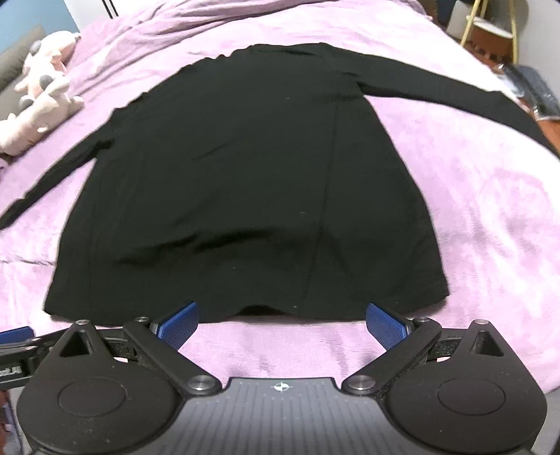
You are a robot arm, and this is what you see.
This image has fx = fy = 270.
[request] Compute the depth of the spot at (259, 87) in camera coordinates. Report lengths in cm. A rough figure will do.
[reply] About 39 centimeters
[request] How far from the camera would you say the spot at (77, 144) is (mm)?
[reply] About 480 millimeters
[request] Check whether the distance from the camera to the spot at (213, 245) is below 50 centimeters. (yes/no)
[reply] Yes
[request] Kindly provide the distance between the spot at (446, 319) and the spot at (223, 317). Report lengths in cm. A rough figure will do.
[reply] About 19 centimeters
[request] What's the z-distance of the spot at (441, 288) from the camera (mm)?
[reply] About 190 millimeters
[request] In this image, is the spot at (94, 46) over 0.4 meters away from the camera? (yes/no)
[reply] Yes
